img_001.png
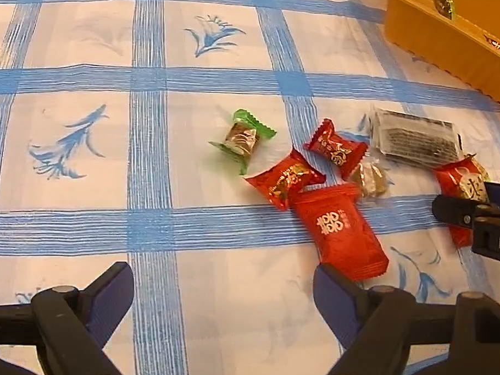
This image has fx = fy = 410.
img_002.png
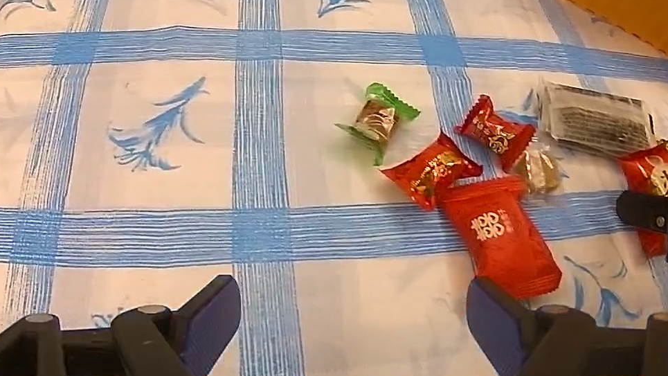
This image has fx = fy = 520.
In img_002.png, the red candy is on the right.
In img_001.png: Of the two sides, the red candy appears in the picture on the right.
